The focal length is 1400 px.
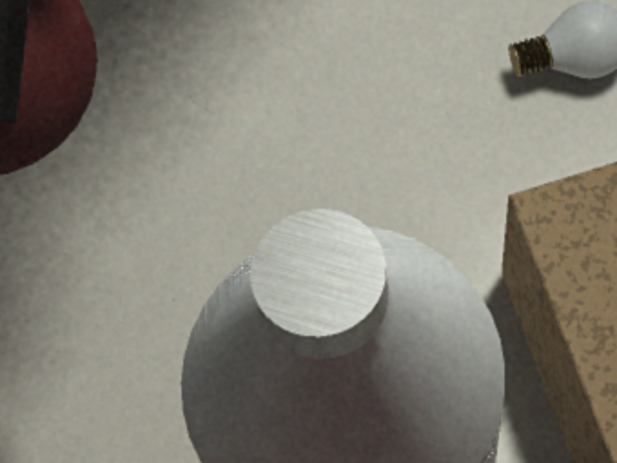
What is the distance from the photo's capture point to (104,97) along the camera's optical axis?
0.690m

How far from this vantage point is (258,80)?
2.249 feet

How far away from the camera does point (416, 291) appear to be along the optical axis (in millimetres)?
347

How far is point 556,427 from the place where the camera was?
60.6 centimetres

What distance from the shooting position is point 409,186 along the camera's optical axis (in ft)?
2.154

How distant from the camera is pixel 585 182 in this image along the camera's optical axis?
0.553m

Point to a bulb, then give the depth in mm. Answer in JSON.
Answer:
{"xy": [576, 42], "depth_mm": 641}

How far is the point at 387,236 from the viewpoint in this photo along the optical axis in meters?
0.382

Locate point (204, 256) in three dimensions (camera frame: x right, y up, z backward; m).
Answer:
(-0.048, -0.012, -0.652)

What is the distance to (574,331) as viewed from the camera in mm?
530
